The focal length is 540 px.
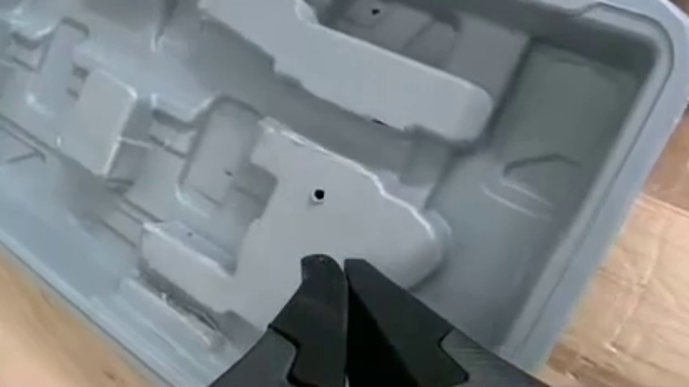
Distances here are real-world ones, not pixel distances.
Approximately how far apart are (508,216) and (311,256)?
0.043 meters

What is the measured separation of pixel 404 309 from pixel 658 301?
0.069 m

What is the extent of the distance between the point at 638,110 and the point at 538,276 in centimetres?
3.5

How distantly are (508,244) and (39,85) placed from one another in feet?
0.518

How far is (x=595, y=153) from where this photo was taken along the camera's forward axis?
11.4 centimetres

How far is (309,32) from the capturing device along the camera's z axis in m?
0.130

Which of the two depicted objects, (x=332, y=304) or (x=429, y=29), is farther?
(x=429, y=29)

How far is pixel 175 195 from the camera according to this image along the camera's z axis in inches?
5.95

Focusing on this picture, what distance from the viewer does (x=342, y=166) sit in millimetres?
124

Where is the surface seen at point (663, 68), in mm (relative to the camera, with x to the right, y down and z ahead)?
(55, -22, 99)

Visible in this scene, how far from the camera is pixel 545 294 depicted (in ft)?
0.334

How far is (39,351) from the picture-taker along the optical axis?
0.177 meters

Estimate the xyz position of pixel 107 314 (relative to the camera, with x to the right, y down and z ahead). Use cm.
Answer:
(-6.6, 3.4, 14.3)

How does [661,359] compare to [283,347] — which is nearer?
[283,347]

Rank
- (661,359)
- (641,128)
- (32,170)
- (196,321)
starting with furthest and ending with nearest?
1. (32,170)
2. (196,321)
3. (661,359)
4. (641,128)

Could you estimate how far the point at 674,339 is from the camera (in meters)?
0.118

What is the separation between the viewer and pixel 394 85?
0.121m

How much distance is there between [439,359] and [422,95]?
67mm

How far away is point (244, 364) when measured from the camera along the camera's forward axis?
6.3cm

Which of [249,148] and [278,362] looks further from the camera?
[249,148]

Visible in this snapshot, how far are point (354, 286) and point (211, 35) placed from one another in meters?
0.096

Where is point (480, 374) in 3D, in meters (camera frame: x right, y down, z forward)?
(0.015, 0.021, 0.063)

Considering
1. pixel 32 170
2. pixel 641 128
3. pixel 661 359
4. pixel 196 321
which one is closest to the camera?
pixel 641 128
